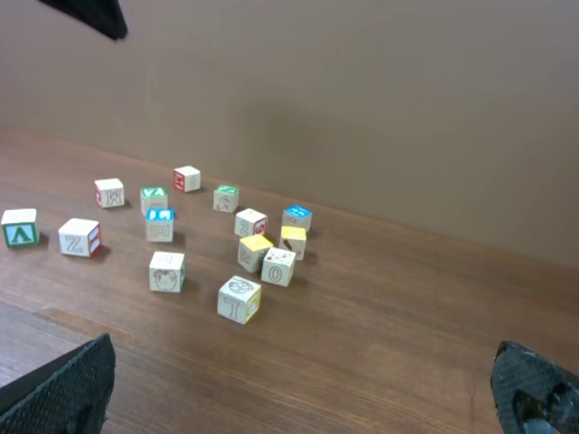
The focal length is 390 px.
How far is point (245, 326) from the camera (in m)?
0.36
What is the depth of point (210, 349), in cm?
33.3
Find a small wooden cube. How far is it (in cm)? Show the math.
Pixel: (19, 218)
Opposite edges: (18, 210), (22, 246)
Apparent span = sqrt((22 - 18)**2 + (246 - 210)**2) = 36 px
Actual span ~ 4.0 cm
Distance from the camera = focal length * actual span / apparent span = 390 * 4.0 / 36 = 43.3 cm
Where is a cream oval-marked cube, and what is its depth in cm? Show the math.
Pixel: (239, 300)
Opposite edges: (232, 320), (245, 279)
Apparent span = sqrt((245 - 232)**2 + (320 - 279)**2) = 43 px
Actual span ~ 4.0 cm
Distance from the camera = focal length * actual span / apparent span = 390 * 4.0 / 43 = 36.3 cm
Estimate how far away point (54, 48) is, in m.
0.68
